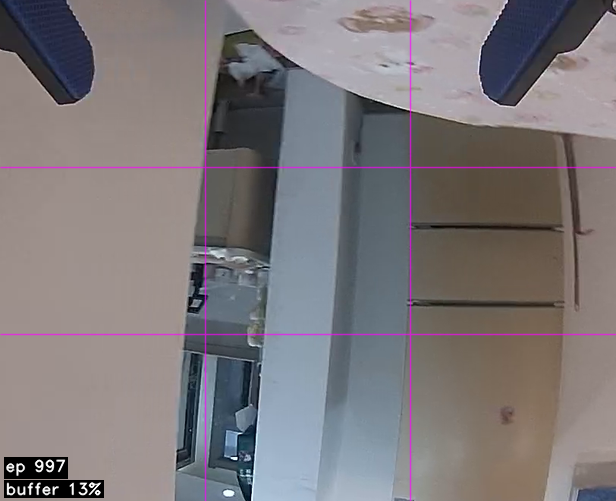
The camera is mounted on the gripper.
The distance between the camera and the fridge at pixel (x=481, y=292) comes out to 1.4 m.
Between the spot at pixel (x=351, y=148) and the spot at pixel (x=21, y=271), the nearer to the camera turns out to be the spot at pixel (x=21, y=271).
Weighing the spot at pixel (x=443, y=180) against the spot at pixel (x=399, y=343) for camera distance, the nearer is the spot at pixel (x=443, y=180).
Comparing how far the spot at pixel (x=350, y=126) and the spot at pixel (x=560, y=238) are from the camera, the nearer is the spot at pixel (x=560, y=238).
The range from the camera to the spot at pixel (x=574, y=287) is 1.6 m.
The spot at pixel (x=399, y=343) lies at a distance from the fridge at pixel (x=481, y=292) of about 0.6 m.
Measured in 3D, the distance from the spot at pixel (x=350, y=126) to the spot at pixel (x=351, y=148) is 0.1 m.
